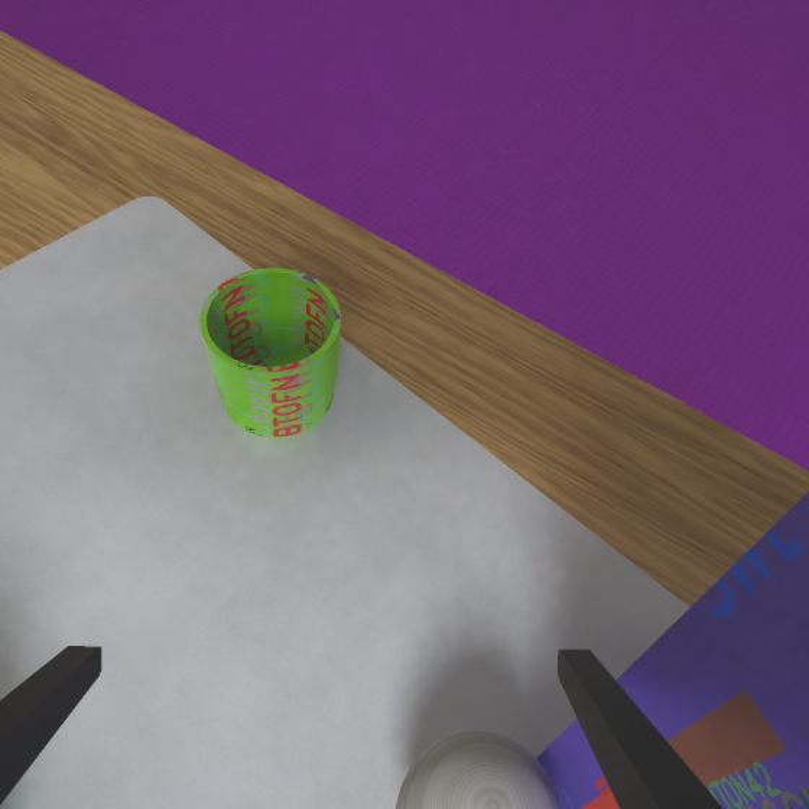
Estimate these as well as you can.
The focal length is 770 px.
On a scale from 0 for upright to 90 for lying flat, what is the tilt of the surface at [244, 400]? 3°.
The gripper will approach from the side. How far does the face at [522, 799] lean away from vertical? 67°.
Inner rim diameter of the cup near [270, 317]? 4.3 cm.
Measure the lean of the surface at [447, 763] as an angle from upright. 47°.
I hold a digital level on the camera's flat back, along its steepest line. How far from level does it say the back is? 36°.
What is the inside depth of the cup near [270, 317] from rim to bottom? 3.6 cm.
